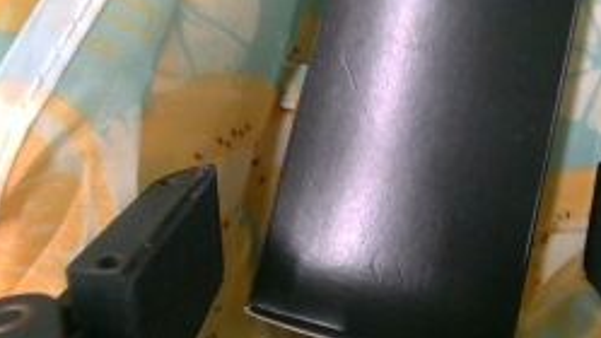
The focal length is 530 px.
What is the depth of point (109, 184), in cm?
8.5
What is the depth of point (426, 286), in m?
0.104
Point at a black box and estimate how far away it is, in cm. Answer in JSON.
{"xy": [428, 119], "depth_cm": 10.4}
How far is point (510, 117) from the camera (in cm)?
9.5
